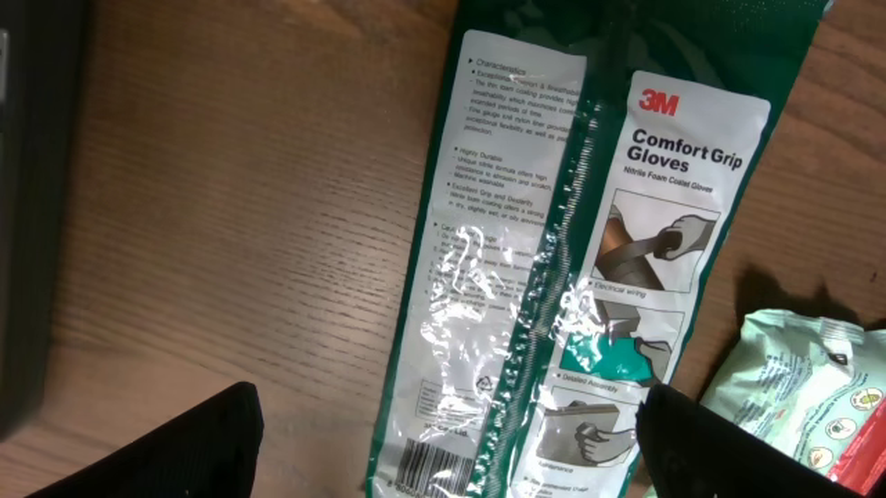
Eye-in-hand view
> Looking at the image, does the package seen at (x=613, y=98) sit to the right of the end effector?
yep
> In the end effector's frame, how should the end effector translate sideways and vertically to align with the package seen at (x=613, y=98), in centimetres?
6.7cm right and 4.8cm up
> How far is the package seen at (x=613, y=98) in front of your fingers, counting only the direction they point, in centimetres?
11.6cm
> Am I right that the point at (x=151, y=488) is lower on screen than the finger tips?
yep
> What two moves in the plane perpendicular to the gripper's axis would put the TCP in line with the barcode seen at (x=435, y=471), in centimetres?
0.5cm left and 13.0cm down
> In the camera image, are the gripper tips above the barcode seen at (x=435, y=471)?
yep
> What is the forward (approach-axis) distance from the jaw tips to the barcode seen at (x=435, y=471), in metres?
0.084m
